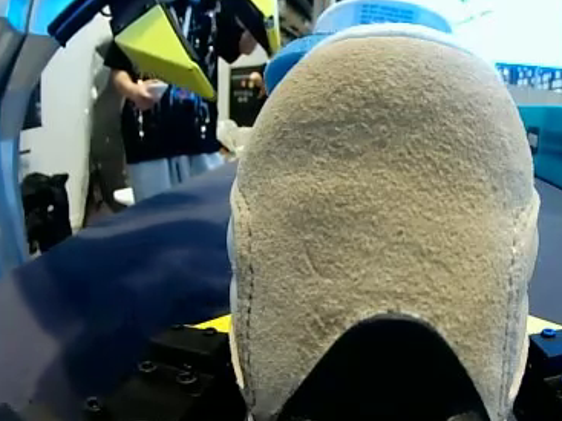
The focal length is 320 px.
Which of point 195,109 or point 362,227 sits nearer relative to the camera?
point 362,227

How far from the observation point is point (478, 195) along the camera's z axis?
5.5 centimetres

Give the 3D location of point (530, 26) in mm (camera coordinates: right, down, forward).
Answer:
(1192, -957, 1067)

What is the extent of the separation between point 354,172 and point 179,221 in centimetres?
31.6

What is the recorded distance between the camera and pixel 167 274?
234mm

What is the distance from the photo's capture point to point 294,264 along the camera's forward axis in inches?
2.54

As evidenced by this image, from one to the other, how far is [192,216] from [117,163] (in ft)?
8.31

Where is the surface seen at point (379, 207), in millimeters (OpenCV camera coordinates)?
(18, -1, 59)

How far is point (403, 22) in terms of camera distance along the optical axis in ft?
0.46

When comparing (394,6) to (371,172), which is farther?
(394,6)

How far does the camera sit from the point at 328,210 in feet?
0.20

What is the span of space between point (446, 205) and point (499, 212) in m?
0.01

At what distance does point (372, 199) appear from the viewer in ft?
0.20

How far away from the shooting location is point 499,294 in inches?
2.04

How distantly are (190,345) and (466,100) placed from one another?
9.0 cm

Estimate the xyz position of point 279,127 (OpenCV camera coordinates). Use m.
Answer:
(-0.001, -0.018, 0.069)

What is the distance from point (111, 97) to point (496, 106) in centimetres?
307.8

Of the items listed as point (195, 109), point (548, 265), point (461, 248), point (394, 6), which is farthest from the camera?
point (195, 109)

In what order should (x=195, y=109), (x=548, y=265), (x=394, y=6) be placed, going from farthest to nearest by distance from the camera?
1. (x=195, y=109)
2. (x=548, y=265)
3. (x=394, y=6)

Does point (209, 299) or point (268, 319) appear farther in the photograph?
point (209, 299)

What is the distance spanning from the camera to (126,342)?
0.16m

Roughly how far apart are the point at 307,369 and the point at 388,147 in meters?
0.05

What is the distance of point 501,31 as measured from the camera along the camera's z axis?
3.950ft
